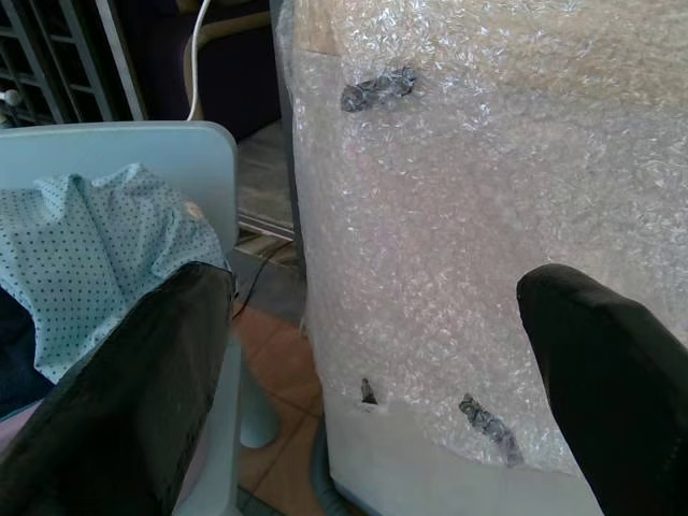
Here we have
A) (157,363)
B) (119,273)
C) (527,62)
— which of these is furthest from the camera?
(119,273)

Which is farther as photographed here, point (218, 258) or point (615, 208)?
point (218, 258)

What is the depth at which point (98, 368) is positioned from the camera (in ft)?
0.198

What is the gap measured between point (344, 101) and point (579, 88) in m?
0.146

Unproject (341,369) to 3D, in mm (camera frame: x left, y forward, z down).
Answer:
(4, 413, 110)

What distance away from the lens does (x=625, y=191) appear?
0.752 ft

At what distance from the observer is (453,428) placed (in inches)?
13.26

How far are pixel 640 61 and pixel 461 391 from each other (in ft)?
0.757

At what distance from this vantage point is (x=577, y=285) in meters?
0.084

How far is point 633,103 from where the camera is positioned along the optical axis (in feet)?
0.706

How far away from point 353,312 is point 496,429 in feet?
0.460

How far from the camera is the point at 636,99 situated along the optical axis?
21.4 cm

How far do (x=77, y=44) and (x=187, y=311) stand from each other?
149.1 centimetres

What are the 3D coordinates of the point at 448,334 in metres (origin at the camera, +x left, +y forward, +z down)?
(-0.074, 0.313, 0.059)

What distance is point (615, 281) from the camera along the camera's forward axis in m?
0.244

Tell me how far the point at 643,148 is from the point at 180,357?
241mm

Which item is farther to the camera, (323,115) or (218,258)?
(218,258)

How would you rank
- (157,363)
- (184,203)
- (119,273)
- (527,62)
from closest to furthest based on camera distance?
1. (157,363)
2. (527,62)
3. (119,273)
4. (184,203)

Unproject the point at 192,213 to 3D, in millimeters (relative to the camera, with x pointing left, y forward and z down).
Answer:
(153, 438, -40)

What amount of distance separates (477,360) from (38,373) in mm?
307

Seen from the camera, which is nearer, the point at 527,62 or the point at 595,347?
the point at 595,347

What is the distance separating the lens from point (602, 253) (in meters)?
0.243

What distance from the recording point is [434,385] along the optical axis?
0.335 m
